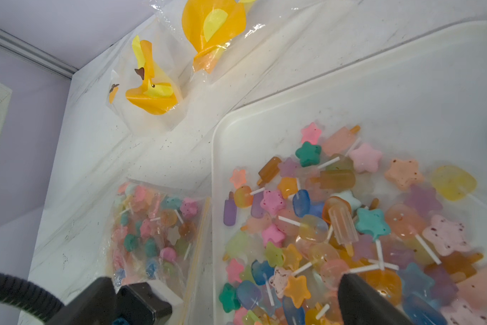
To center the ziploc bag at [219, 12] on the tool axis, the gripper moves 0.7 cm left and 10.0 cm up.
To center the white tray at [430, 97] on the tool axis, the gripper moves 16.3 cm right and 3.9 cm up.
The forward distance from the fingertips along the gripper's pointing direction to the white tray at [430, 97] is 12.6 cm.
The forward offset of the ziploc bag at [219, 12] from the gripper's fingertips along the gripper's axis is 28.9 cm.
